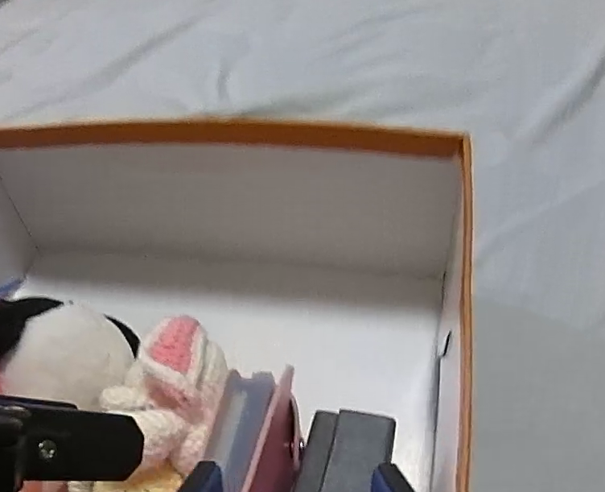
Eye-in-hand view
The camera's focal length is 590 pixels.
Query: From the camera, how far is the point at (216,43)? (in centimeters) Digits only.
Result: 61.3
Query: From where the camera stands, is the point at (227,159) or the point at (566,13) closer?
Result: point at (227,159)
Query: Which one is closer to the lens, the point at (366,4) or the point at (360,475), in this image?
Result: point at (360,475)
